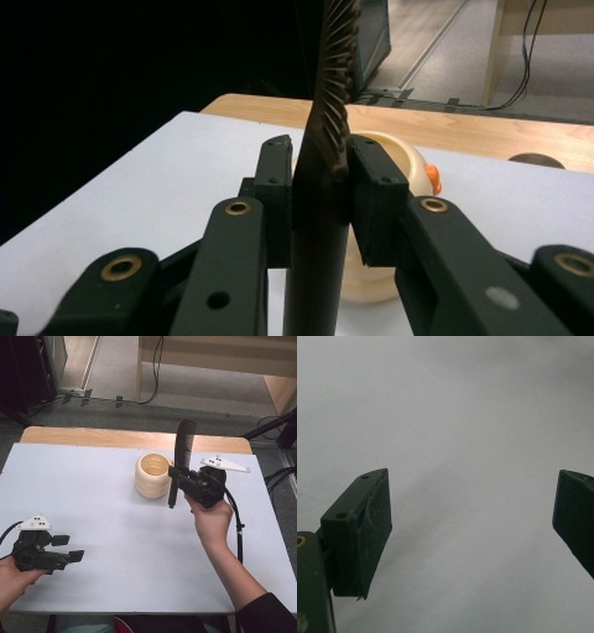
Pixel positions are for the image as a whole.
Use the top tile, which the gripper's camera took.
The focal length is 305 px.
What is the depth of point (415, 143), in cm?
38.3
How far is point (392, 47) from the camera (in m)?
2.158
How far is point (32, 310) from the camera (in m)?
0.310
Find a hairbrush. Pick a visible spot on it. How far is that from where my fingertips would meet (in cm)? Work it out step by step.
Where the fingertips would meet: at (320, 190), depth ≈ 11.2 cm
Hairbrush: at (323, 174), depth ≈ 8.8 cm
Forward = object depth - fingertip depth = 8.8 - 11.2 = -2.4 cm
Right of the fingertips ≈ -0.1 cm
Down from the fingertips ≈ -0.7 cm
Straight-line distance = √(forward² + right² + down²) = √((-2.4)² + (-0.1)² + (-0.7)²) = 2.5 cm
